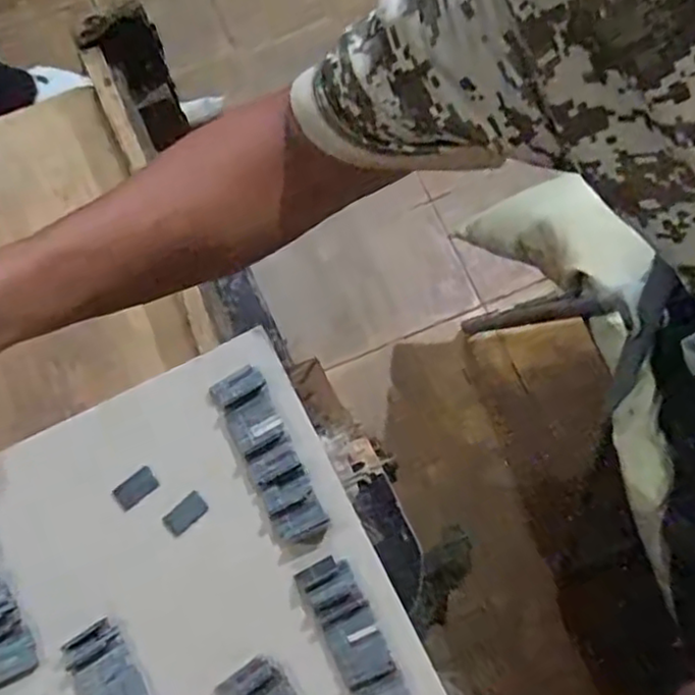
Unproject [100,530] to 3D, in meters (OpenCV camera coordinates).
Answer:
(-0.113, 0.084, 0.315)

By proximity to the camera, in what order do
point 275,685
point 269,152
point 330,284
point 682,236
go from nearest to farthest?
point 275,685
point 682,236
point 269,152
point 330,284

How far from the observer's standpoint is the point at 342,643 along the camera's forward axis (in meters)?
0.30

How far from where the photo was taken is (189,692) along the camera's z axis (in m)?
0.30

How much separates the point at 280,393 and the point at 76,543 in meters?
0.11

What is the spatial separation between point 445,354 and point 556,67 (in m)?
0.81

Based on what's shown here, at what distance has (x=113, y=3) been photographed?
1.26 metres

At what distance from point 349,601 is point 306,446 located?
0.236ft

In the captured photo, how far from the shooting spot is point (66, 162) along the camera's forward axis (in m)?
0.82

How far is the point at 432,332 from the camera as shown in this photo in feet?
3.60

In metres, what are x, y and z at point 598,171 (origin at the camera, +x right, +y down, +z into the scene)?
(0.118, -0.082, 0.322)

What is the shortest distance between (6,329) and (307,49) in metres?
1.08

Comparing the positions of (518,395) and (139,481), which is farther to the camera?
(518,395)

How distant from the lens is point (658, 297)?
492 millimetres

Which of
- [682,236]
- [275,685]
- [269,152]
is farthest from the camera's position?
[269,152]

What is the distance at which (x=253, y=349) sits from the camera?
13.17 inches

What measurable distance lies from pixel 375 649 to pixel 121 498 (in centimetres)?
13.4

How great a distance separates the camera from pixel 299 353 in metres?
1.05

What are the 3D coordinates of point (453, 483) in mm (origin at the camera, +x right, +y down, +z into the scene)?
(159, 204, 1028)

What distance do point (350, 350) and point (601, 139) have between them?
79.3 cm

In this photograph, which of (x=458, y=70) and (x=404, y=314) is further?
(x=404, y=314)

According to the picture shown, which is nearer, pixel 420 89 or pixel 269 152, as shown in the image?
pixel 420 89

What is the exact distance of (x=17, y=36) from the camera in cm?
119.8
